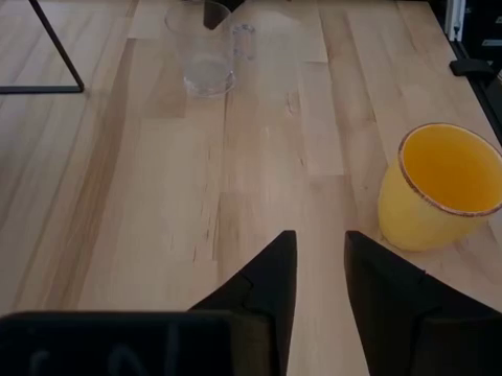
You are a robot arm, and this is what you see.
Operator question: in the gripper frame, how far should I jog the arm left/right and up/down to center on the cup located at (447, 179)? 12.8 cm right, then 3.9 cm down
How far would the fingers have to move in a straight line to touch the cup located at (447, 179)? 23.9 cm
